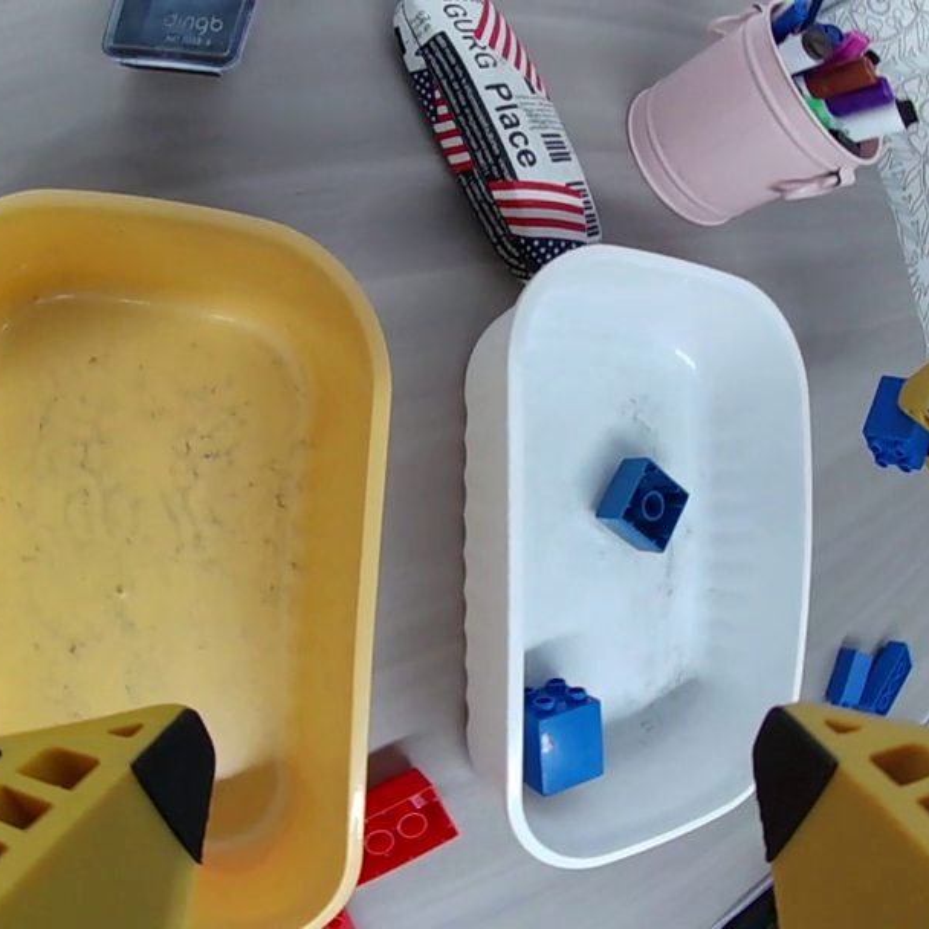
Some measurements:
Getting the yellow tray located at column 130, row 453 to the white tray located at column 627, row 353 means moving it which way on screen, right or left?
right
Picture-wise, does getting the white tray located at column 627, row 353 to the flag-printed pouch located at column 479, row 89 require moving it down or up?
up
which direction does the flag-printed pouch need to be dragged to reach the yellow tray located at column 130, row 453, right or left?
left
For the flag-printed pouch to reach the yellow tray located at column 130, row 453, which vertical direction in the image does it need to move?
down
